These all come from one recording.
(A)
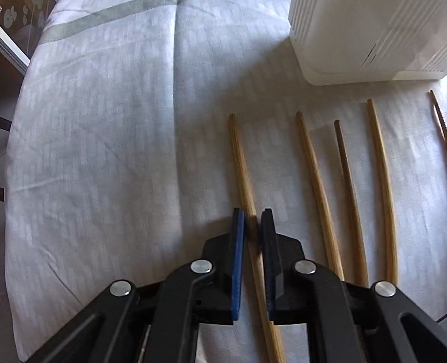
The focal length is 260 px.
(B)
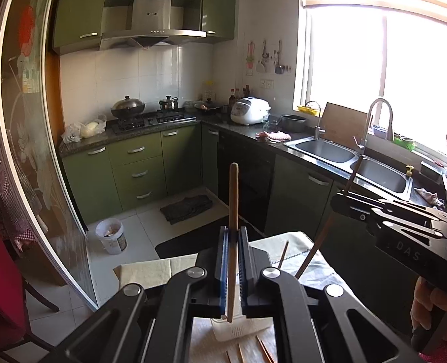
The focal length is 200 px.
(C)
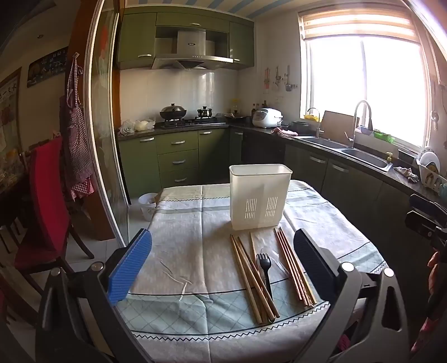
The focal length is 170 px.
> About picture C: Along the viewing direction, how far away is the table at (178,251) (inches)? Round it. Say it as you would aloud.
fourteen inches
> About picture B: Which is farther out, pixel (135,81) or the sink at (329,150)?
pixel (135,81)
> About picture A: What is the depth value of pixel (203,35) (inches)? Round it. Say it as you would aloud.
six inches
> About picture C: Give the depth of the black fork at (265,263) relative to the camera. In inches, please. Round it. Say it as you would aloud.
twelve inches
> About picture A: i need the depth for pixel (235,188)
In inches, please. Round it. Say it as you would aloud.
five inches
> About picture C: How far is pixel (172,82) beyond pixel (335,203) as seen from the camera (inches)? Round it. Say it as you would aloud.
thirty-eight inches
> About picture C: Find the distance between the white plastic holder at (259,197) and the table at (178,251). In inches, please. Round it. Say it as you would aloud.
nine inches
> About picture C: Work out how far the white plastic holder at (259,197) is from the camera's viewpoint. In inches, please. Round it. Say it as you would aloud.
fifteen inches
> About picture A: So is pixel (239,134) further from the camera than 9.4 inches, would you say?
no
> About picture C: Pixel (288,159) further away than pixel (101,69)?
yes
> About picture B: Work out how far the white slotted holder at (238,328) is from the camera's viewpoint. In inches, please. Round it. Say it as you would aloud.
twelve inches
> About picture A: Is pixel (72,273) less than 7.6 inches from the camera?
yes
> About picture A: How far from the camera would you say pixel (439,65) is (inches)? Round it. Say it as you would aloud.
five inches
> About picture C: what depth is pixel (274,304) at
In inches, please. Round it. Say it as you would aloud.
nine inches
